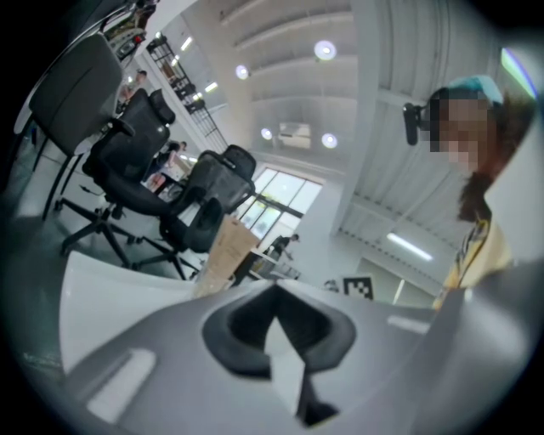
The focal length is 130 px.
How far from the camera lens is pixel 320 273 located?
11.147ft

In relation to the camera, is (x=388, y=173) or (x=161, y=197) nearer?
(x=161, y=197)

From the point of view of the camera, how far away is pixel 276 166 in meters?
5.947

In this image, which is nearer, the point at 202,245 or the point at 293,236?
the point at 202,245

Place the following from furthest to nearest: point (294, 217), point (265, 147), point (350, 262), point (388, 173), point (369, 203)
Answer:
1. point (265, 147)
2. point (294, 217)
3. point (350, 262)
4. point (369, 203)
5. point (388, 173)

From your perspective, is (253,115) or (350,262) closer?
(350,262)

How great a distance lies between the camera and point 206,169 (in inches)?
32.25

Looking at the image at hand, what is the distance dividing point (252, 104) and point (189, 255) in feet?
22.440

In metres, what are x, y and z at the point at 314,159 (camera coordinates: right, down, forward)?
(1.704, -2.436, 4.983)

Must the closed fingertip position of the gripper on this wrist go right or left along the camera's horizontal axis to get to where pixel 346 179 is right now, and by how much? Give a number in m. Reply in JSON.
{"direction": "right", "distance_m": 1.214}

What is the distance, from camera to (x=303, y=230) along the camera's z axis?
163.94 inches

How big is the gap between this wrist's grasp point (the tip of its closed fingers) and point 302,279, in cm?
386.4

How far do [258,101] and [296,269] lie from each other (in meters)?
6.867

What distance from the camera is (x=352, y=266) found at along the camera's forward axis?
3.203 m

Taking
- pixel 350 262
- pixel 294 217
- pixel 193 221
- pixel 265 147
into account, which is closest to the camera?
pixel 193 221

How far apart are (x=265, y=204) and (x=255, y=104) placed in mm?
4692

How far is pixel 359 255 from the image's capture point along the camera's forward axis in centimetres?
328.3

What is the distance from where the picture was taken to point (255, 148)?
21.018ft

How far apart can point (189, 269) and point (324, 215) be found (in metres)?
4.102

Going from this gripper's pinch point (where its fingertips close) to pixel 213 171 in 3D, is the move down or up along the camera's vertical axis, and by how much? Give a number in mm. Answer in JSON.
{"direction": "up", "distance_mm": 377}

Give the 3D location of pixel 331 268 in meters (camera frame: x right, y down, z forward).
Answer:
(1.664, 1.506, 3.374)

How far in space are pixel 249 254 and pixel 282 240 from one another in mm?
3246

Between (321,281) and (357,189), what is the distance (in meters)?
2.610

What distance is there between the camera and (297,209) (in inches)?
188.07

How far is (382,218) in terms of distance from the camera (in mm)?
2038

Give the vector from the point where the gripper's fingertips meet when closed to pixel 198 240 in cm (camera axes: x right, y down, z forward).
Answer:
(-52.1, 10.4, 68.5)

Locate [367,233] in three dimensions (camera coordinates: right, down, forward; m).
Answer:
(2.514, 0.434, 2.962)
